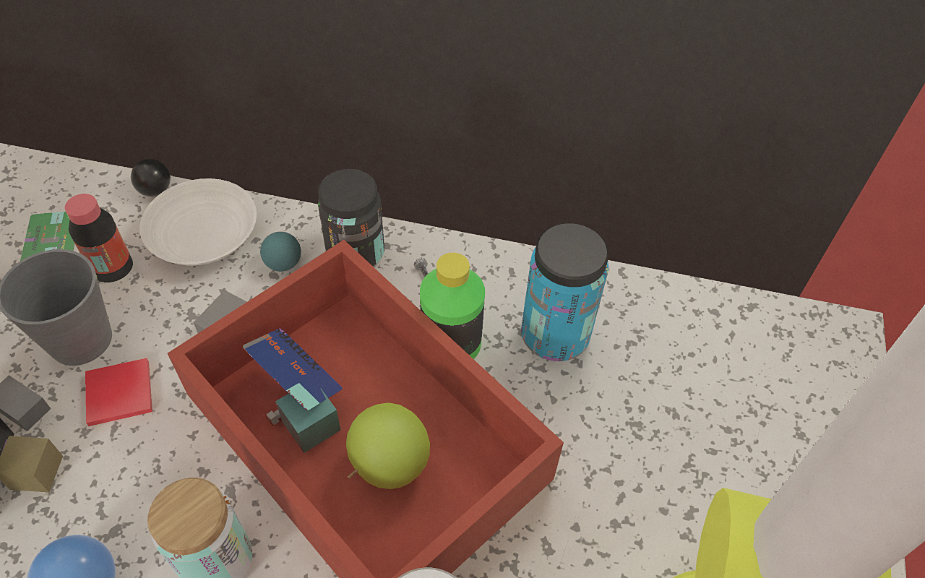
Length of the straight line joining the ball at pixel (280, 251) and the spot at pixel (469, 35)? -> 14.4 in.
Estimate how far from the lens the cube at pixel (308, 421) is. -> 29.1 in.
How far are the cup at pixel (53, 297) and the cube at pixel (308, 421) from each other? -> 11.9 in.
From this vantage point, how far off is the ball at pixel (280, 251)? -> 34.0 in.
